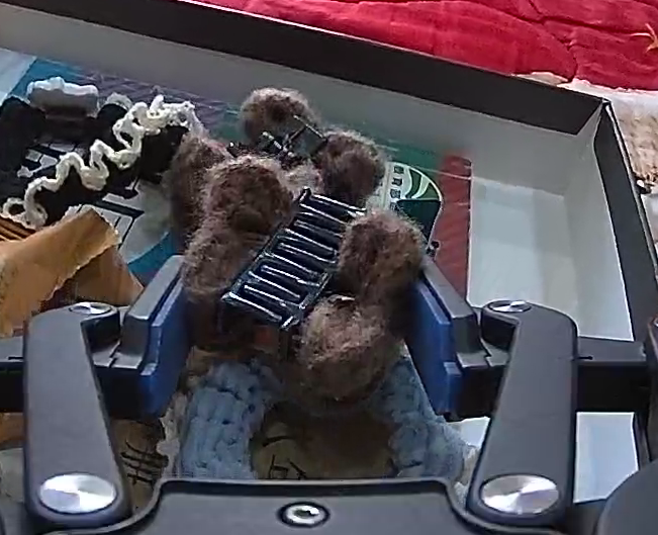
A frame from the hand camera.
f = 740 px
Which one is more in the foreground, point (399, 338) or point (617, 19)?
point (399, 338)
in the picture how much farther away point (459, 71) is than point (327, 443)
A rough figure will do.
8 centimeters
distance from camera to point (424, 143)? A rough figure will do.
25 centimeters
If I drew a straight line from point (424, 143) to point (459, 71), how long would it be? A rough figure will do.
3 centimeters
